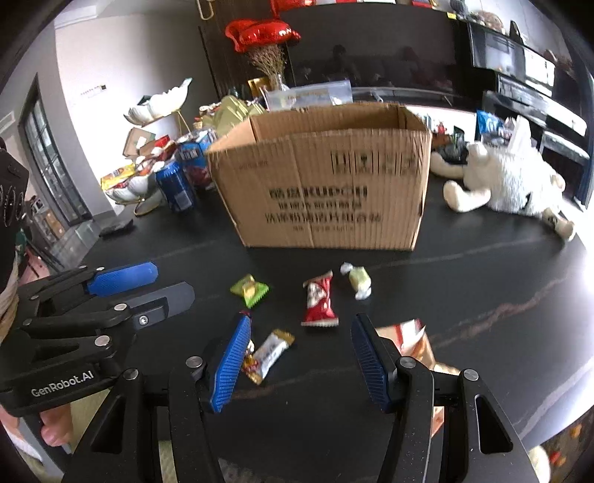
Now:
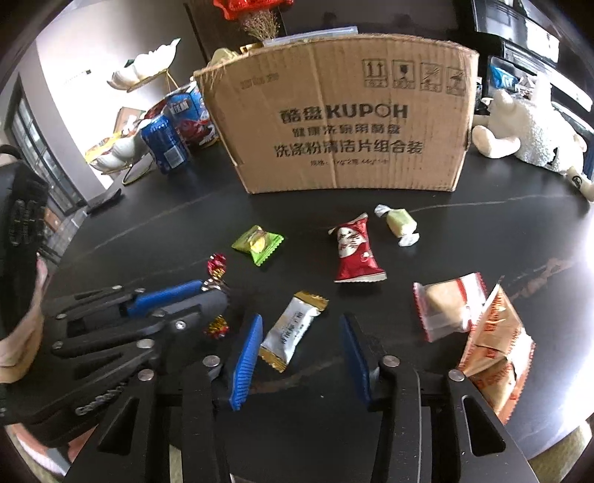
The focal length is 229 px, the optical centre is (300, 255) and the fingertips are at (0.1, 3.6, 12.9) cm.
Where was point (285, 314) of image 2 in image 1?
[264, 345]
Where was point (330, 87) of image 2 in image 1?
[306, 173]
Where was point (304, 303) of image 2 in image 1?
[278, 338]
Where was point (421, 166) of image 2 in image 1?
[381, 232]
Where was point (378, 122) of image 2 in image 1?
[344, 200]
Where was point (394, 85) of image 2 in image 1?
[356, 171]
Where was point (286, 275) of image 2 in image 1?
[268, 316]
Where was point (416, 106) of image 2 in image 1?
[375, 187]
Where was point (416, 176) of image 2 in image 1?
[378, 240]
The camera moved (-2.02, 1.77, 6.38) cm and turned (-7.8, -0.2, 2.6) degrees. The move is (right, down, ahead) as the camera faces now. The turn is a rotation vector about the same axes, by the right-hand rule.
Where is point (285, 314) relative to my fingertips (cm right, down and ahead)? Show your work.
Match in image 1: (264, 345)
Lens distortion: too large to triangulate
Estimated depth ≈ 15.1 cm
Right of the camera = (x - centre x) · depth / focal length = (285 - 300) · 15.1 / 229 = -1.0 cm
Down from the camera = (y - centre y) · depth / focal length = (314 - 255) · 15.1 / 229 = 3.9 cm
From the fingertips = (right, down, depth) - fingertips = (-1.0, 3.9, 15.1) - (0.1, 3.6, 12.9) = (-1.1, 0.3, 2.2) cm
Would the fingertips close on that exact spot? no
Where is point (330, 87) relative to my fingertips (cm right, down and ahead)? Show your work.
Match in image 1: (306, 173)
Lens distortion: too large to triangulate
Estimated depth ≈ 13.6 cm
Right of the camera ≈ 2.3 cm
Down from the camera ≈ -12.6 cm
From the fingertips = (right, down, depth) - fingertips = (2.3, -12.6, 13.6) - (0.1, 3.6, 12.9) = (2.2, -16.2, 0.7) cm
Would the fingertips close on that exact spot? no
